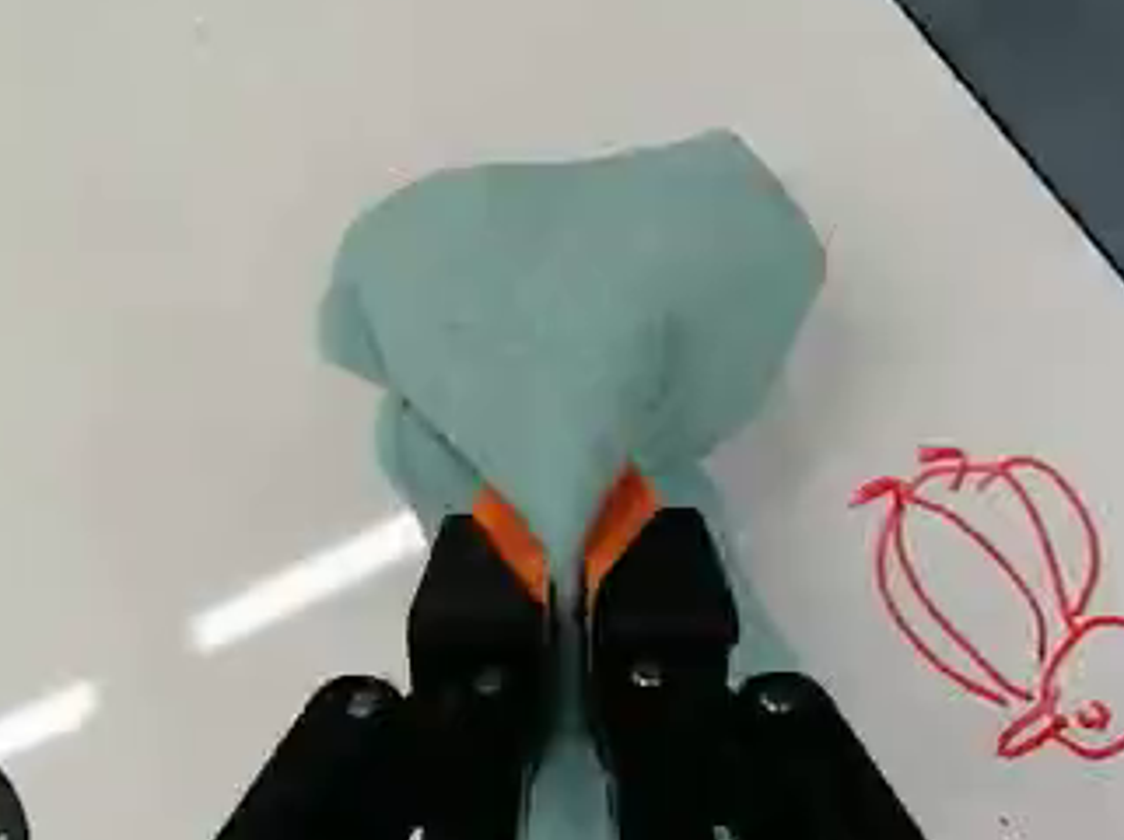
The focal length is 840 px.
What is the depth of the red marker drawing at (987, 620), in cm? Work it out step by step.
Real span: about 6.4 cm
Edge pixels: (918, 660), (1104, 554)
Span in pixels = sqrt((1104 - 918)^2 + (660 - 554)^2) = 214 px
Distance from the camera = focal length * real span / span in pixels = 840 * 6.4 / 214 = 25.1 cm
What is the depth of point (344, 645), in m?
0.32
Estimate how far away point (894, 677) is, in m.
0.26
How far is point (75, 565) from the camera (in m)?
0.36
